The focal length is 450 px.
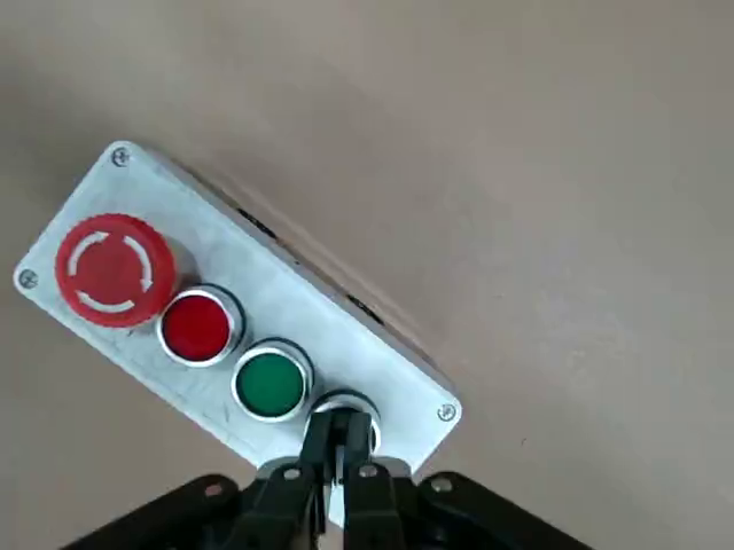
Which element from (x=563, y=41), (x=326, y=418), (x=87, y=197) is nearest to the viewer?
(x=326, y=418)

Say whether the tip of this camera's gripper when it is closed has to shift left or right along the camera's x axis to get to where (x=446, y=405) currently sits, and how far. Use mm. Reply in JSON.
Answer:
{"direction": "right", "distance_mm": 39}

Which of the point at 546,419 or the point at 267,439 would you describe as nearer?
the point at 267,439

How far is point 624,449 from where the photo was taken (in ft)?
0.811

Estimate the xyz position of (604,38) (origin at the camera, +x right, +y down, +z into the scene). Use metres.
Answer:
(0.121, -0.122, 0.225)

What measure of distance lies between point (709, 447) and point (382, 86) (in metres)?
0.268

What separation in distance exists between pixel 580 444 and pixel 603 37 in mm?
217

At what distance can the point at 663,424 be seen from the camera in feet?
0.808

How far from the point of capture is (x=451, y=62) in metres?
0.225

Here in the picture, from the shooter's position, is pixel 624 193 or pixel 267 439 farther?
pixel 624 193

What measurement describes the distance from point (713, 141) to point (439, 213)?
0.149 meters

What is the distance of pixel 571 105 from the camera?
0.228 meters

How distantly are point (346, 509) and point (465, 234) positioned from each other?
16.7 centimetres

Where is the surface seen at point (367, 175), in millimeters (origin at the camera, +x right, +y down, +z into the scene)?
(0, -52, 229)

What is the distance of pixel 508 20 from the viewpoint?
224 mm

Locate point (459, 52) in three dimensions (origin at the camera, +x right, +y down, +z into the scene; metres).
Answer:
(0.046, -0.114, 0.224)

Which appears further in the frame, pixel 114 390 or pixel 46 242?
pixel 114 390

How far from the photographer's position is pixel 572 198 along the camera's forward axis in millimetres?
233

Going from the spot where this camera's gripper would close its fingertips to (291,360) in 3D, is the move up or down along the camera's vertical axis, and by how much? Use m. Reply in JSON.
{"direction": "up", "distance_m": 0.025}

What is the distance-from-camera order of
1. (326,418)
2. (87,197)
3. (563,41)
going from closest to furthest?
(326,418) < (87,197) < (563,41)

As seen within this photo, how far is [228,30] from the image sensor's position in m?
0.221

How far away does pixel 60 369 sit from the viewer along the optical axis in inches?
9.26

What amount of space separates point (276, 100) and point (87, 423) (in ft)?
0.656

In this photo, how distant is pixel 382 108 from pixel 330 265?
0.085 metres

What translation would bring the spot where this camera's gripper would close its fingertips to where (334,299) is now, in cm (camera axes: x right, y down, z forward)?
(-0.5, -4.6, 1.7)

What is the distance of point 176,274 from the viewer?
0.159m

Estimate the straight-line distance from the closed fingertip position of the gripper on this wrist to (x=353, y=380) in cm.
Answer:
2.1
